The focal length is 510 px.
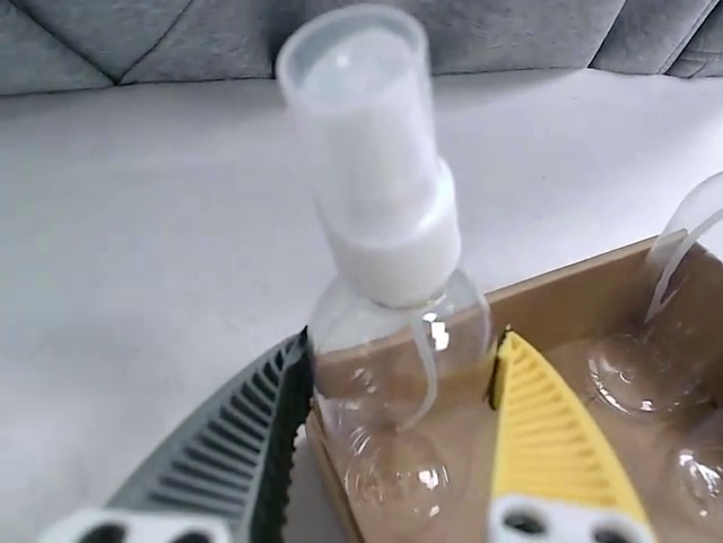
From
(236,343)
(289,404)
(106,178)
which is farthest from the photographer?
(106,178)

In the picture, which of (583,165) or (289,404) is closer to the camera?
(289,404)

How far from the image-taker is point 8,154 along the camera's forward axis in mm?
292

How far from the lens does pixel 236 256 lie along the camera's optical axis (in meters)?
0.25

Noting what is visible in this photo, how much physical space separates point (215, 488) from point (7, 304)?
7.70 inches

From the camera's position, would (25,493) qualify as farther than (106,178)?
No

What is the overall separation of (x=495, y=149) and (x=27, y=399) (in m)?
0.29

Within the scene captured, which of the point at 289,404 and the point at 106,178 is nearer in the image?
the point at 289,404

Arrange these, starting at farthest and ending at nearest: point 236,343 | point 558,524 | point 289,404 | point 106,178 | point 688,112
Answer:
1. point 688,112
2. point 106,178
3. point 236,343
4. point 289,404
5. point 558,524

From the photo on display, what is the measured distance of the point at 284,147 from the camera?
313mm

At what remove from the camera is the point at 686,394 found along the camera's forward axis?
0.661 feet

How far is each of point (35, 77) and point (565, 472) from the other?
0.970 ft

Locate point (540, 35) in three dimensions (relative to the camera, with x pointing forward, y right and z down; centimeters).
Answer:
(28.8, 10.0, -13.3)

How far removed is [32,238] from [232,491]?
22.8 centimetres

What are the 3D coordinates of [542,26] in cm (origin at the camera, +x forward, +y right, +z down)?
(28.0, 9.8, -13.4)

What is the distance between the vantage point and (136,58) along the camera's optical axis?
260 millimetres

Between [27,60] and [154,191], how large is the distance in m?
0.08

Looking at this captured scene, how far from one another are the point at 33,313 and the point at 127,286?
0.04 m

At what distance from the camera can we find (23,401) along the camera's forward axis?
0.633 ft

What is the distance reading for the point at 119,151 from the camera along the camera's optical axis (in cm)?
30.1

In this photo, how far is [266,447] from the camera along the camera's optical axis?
0.300ft

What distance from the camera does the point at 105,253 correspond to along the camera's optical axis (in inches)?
9.80

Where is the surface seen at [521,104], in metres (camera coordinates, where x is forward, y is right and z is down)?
(0.370, 0.114, -0.122)
